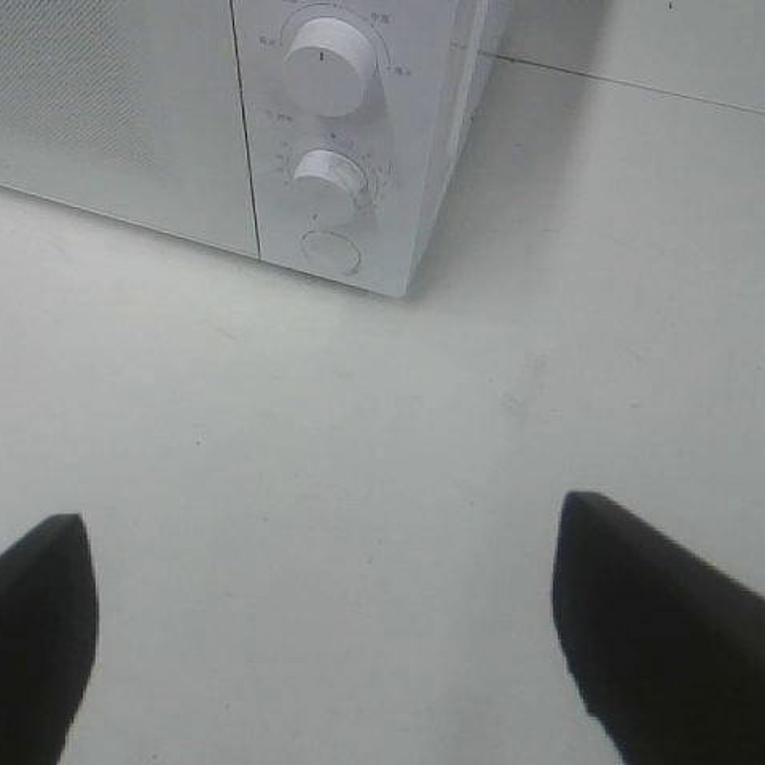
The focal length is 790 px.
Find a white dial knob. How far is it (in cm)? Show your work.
Position in the image: (330, 67)
Edges: (288, 49), (368, 85)
Apparent span = √((368 - 288)² + (85 - 49)²) = 88 px
Actual span ≈ 3.6 cm
Distance = focal length × actual span / apparent span = 790 × 3.6 / 88 = 32.3 cm
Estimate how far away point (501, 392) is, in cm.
47.0
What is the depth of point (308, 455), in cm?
44.6
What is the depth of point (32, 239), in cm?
51.2
